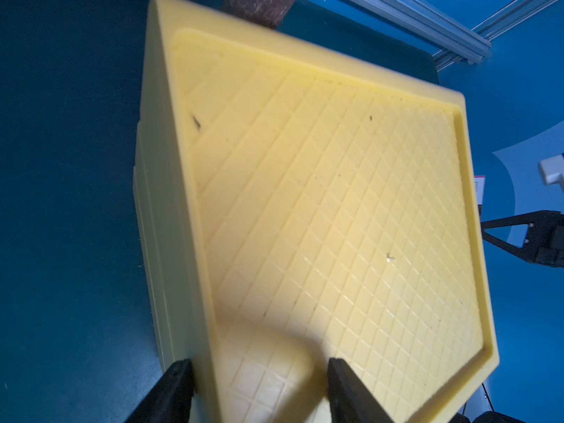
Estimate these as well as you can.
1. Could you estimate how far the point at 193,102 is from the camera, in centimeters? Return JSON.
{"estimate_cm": 7.5}
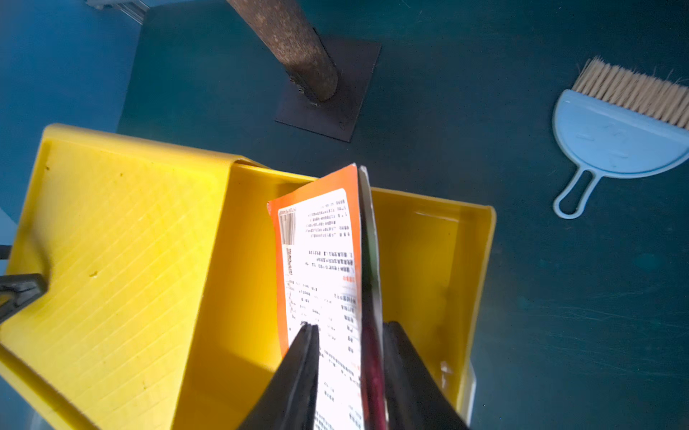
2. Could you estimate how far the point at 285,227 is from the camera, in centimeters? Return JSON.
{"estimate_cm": 16.1}
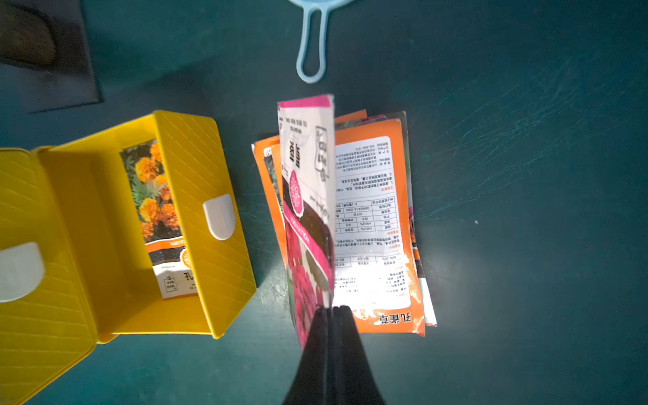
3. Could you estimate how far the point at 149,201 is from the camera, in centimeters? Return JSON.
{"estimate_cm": 26.8}
